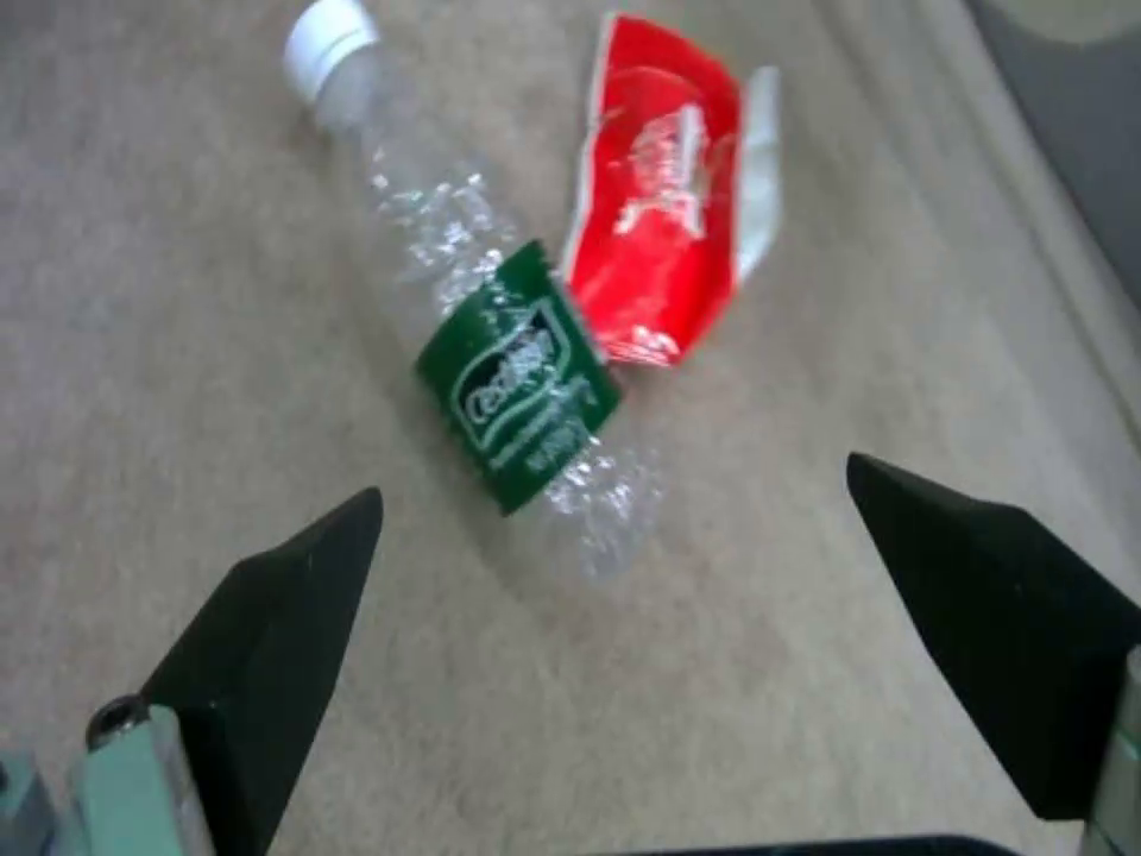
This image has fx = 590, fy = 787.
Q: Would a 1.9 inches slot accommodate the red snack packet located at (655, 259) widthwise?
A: Nope
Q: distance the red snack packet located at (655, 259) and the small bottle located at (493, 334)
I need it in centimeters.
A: 10.5 centimeters
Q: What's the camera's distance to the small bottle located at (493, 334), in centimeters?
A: 19.4 centimeters
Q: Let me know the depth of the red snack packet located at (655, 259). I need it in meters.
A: 0.270 meters
